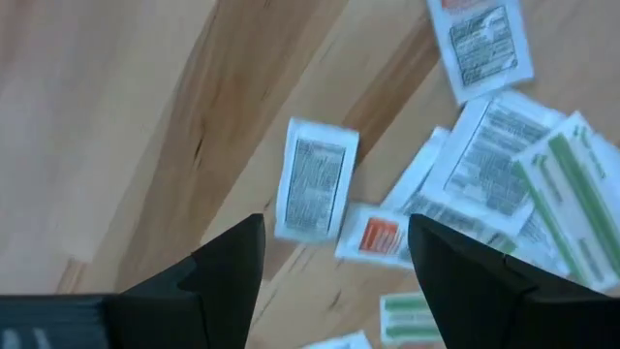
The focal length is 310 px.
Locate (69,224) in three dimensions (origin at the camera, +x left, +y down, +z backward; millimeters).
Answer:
(128, 25, -164)

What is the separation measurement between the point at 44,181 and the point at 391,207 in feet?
0.569

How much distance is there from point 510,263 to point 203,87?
12.7 centimetres

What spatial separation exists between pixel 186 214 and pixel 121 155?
0.136 ft

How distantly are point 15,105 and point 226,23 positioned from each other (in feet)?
0.348

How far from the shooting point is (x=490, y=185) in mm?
141

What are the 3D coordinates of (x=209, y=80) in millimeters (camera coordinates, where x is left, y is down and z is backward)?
(44, -42, -135)

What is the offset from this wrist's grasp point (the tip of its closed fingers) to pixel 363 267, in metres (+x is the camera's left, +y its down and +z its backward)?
(-0.017, 0.028, -0.056)

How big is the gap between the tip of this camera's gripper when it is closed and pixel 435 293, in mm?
36

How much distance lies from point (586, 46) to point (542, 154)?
45mm

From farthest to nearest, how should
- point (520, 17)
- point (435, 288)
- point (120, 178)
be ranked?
point (120, 178) → point (520, 17) → point (435, 288)

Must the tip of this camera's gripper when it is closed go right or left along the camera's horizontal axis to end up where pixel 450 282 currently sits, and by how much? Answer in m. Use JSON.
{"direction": "right", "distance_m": 0.025}

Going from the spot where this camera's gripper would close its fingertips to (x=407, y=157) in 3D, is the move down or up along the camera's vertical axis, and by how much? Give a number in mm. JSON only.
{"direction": "up", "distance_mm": 28}

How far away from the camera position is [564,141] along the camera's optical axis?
13.3 cm

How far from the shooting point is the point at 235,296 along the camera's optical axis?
0.076m

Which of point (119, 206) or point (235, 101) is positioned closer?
point (235, 101)

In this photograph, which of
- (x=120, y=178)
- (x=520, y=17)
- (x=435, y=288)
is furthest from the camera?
(x=120, y=178)

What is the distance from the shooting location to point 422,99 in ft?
0.441

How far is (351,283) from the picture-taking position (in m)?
0.170

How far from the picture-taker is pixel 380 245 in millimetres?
159

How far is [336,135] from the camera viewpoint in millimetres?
139

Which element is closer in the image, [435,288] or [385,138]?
[435,288]

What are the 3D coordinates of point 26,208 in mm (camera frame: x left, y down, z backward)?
(149, 17, -162)

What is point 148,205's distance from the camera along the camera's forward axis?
158 mm

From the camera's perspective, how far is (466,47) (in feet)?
0.410

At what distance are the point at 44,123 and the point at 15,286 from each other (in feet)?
0.347
